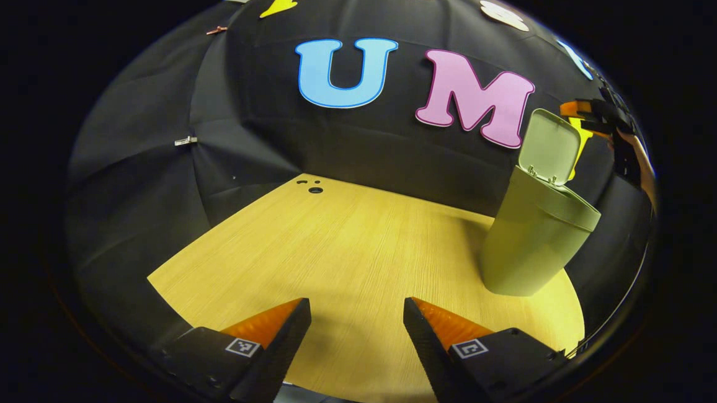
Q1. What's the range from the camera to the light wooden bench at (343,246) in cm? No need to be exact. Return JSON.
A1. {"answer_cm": 46}

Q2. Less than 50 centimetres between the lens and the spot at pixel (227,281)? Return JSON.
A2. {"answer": true}

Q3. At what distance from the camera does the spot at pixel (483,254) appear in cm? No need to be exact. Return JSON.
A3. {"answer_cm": 43}

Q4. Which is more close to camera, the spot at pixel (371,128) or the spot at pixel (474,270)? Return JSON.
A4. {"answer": "spot at pixel (474,270)"}

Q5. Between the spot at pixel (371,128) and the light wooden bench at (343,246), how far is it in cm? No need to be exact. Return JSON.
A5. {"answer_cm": 43}

